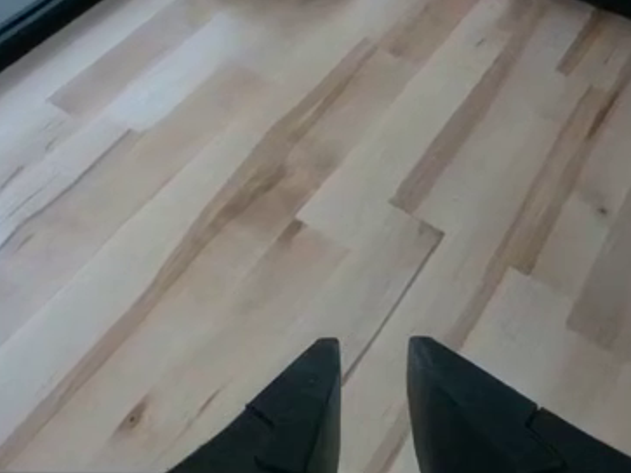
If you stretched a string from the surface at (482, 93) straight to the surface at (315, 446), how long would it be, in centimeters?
About 40.8cm apart.
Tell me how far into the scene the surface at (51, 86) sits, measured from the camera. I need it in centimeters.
Close to 44.0cm.
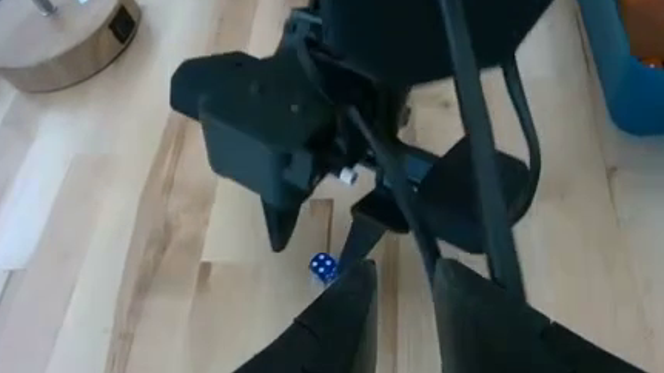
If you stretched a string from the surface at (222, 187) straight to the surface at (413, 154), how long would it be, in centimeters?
About 17.2cm apart.
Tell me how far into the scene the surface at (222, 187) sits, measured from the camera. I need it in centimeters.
Close to 36.4cm.
